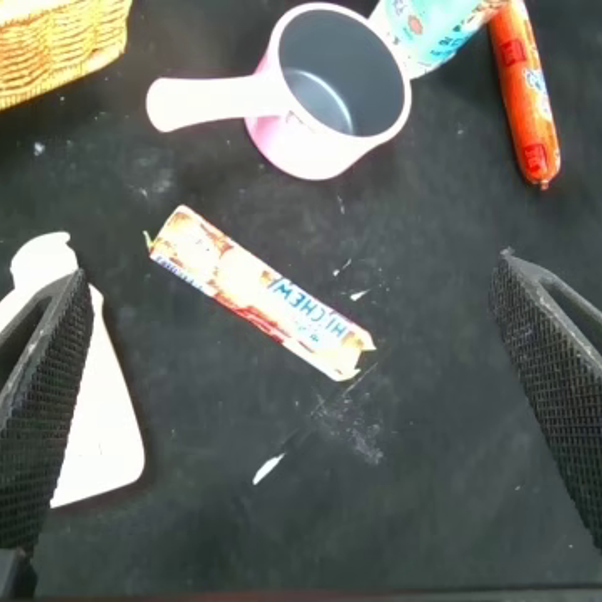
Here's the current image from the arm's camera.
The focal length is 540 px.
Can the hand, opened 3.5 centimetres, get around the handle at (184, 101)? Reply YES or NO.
YES
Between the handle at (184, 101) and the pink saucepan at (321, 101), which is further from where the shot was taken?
the pink saucepan
